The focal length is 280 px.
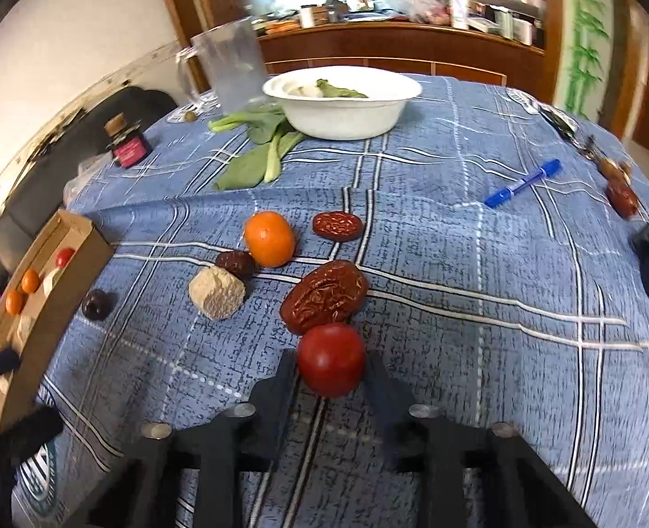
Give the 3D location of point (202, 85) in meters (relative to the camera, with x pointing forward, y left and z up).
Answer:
(1.149, 0.639, 0.949)

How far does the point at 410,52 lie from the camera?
1.904ft

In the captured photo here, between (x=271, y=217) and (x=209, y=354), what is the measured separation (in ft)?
0.28

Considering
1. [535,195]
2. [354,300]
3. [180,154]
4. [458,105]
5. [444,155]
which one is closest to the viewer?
[354,300]

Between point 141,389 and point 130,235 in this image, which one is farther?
point 130,235

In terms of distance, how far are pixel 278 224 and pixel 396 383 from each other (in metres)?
0.10

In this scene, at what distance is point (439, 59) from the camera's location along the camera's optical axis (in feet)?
1.84

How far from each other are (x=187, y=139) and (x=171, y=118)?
174mm

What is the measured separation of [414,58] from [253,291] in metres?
0.79

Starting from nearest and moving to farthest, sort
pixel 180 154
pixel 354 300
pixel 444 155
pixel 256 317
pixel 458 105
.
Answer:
pixel 354 300 → pixel 256 317 → pixel 444 155 → pixel 458 105 → pixel 180 154

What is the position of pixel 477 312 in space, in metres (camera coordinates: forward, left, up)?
(0.129, -0.080, -0.025)

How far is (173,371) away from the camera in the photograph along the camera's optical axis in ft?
0.44

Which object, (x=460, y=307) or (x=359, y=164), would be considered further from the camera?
(x=359, y=164)

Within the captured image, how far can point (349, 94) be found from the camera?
252mm

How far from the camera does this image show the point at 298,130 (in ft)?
0.88

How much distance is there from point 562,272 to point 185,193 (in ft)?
0.99

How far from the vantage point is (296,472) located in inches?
3.84

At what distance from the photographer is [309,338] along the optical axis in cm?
11.2

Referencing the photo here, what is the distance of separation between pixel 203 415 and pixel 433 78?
0.50 m

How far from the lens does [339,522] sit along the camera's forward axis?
0.08 m

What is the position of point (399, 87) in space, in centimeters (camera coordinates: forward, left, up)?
(23.8, -7.5, 18.2)

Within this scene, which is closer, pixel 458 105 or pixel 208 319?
pixel 208 319

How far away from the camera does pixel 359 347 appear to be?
0.11 meters
